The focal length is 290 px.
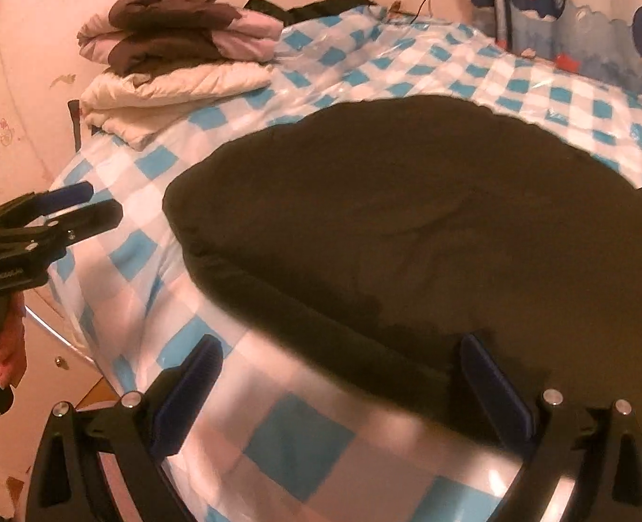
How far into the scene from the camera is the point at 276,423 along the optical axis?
0.577ft

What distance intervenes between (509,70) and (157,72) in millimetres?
782

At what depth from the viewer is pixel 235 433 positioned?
17.5cm

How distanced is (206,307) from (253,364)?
0.076 meters

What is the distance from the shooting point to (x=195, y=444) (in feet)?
0.566

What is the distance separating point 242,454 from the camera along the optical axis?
0.164m

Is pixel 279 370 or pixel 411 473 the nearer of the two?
pixel 411 473

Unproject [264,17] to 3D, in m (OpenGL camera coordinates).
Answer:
(-0.113, 0.445, -0.394)

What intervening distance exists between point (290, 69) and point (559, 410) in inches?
24.76

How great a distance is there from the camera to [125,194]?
32.6 cm

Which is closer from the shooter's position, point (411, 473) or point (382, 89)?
point (411, 473)

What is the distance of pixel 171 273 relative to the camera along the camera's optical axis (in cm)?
28.2

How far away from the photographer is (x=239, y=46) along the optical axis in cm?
40.9

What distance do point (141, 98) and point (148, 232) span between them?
0.222m

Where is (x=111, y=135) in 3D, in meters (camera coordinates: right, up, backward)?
(-0.385, 0.223, -0.396)

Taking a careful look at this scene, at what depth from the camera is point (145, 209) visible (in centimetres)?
31.9

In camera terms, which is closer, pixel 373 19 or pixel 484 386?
pixel 484 386
